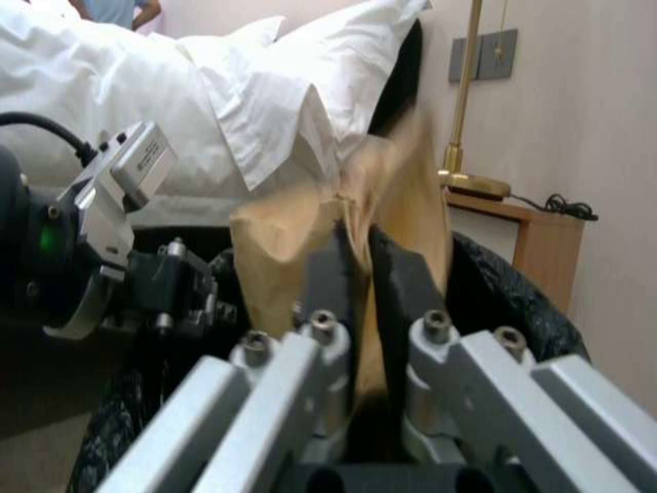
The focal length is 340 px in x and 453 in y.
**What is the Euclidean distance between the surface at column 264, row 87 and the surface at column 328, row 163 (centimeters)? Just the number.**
16.7

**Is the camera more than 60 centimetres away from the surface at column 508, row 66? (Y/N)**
Y.

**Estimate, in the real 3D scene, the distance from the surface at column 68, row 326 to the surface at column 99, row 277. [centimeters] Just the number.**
2.4

